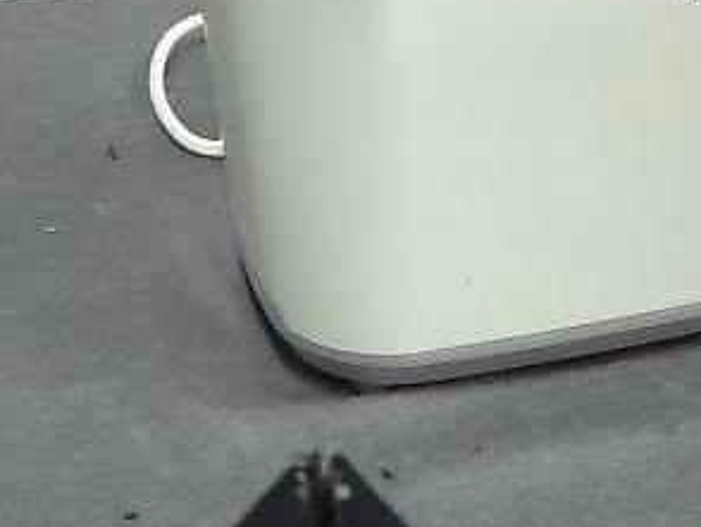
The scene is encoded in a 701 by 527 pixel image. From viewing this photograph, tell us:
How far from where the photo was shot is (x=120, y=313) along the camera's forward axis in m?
0.40

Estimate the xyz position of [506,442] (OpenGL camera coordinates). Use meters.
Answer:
(0.046, -0.053, -0.321)

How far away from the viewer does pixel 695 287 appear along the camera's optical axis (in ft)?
1.09

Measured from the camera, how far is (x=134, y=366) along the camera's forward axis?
0.37m

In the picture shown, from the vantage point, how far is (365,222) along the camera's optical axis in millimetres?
298

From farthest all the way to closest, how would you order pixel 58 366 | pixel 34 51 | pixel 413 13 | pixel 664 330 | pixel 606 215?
pixel 34 51 > pixel 58 366 > pixel 664 330 > pixel 606 215 > pixel 413 13

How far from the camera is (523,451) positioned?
318 mm

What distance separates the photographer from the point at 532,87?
281mm

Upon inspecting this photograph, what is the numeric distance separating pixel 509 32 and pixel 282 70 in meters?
0.06

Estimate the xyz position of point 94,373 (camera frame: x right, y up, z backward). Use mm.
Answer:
(-87, -37, -367)

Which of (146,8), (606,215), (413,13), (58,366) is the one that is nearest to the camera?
(413,13)

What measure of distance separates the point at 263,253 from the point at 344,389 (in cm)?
5.3

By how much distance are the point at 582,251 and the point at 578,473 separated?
0.06 metres

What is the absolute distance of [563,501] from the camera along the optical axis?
0.984 feet

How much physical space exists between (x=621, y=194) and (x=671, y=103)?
0.093 feet

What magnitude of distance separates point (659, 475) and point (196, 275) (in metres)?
0.19

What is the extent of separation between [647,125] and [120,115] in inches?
12.83

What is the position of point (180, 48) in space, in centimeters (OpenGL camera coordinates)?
(-9.7, 12.2, -61.5)

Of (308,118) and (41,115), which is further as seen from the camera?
(41,115)

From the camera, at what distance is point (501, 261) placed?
309 millimetres

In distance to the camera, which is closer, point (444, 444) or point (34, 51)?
point (444, 444)

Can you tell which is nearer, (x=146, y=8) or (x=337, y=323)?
(x=337, y=323)

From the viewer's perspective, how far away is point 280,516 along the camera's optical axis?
112 millimetres
